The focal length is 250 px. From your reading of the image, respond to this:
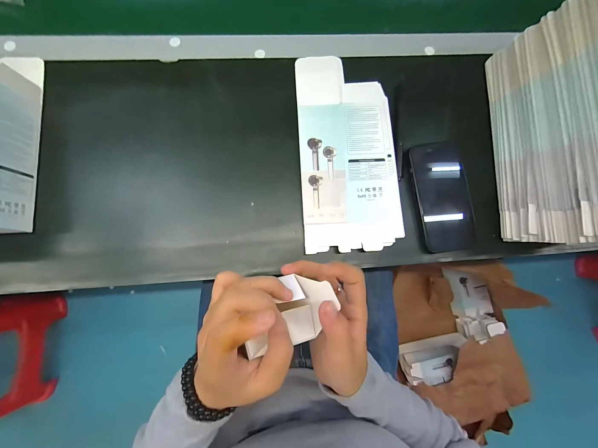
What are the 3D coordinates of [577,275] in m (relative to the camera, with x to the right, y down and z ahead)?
(1.182, 0.216, 1.079)

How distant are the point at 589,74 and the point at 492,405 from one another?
3.597ft

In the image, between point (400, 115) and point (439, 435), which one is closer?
point (439, 435)

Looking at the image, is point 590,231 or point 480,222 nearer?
point 590,231

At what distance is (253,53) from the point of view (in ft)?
1.195

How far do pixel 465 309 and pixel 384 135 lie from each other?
0.978 metres

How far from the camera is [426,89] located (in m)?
0.381

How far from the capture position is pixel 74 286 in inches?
12.47

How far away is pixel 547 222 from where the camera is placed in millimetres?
299

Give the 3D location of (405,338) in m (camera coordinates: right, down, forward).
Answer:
(0.444, 0.479, 1.067)

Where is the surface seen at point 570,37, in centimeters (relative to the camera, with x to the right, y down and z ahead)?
(30.5, -21.0, 28.5)

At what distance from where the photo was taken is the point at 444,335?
1.043 meters

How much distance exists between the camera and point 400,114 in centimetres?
36.0

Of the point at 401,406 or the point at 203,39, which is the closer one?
the point at 401,406

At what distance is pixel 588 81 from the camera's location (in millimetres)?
272

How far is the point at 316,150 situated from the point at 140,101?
0.253m

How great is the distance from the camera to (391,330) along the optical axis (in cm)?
49.4

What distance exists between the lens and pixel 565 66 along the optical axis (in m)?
0.290

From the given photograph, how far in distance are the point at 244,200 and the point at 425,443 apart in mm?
346

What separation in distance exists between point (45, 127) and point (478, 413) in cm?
138.2

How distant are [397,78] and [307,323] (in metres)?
0.368
